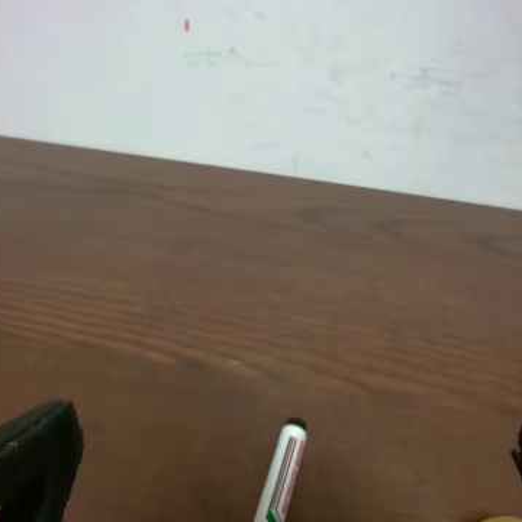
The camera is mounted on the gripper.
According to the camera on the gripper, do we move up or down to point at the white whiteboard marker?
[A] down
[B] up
[A]
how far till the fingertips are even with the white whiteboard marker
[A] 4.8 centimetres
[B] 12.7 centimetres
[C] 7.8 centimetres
[B]
